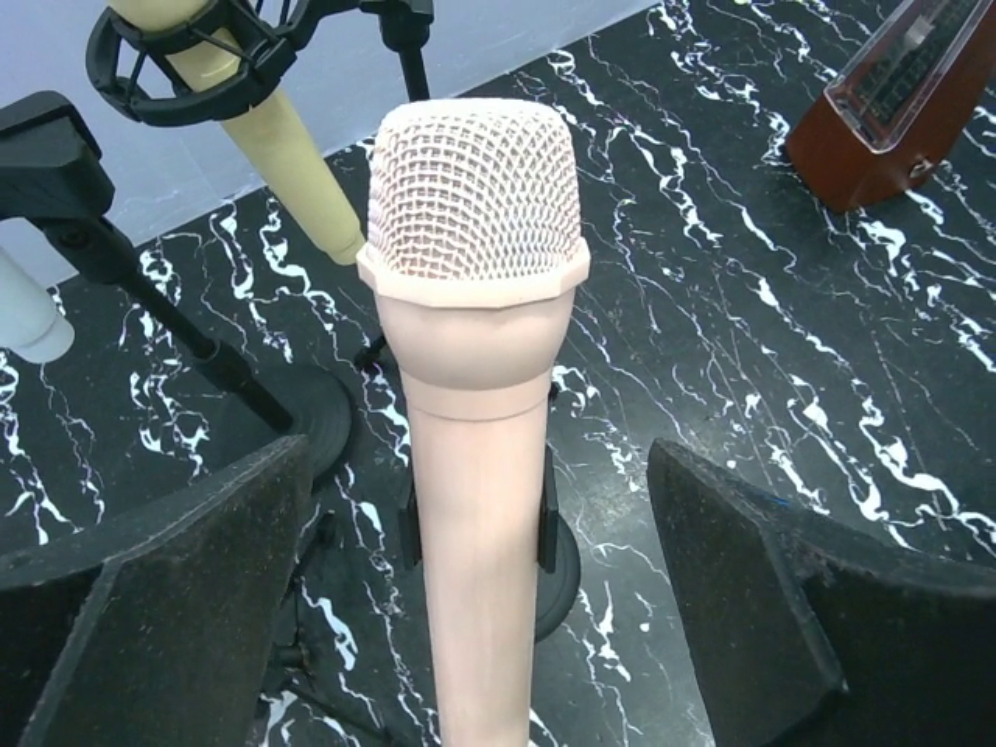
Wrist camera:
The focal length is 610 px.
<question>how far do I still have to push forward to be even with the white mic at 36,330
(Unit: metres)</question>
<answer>0.104</answer>
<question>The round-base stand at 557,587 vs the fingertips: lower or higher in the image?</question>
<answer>Lower.</answer>
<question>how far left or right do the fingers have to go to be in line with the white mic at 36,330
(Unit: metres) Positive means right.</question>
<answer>-0.197</answer>
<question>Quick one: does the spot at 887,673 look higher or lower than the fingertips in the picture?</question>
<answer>Lower.</answer>
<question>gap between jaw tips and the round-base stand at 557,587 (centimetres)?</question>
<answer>31.2</answer>
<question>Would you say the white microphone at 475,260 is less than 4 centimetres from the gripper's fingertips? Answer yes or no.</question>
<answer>No.</answer>
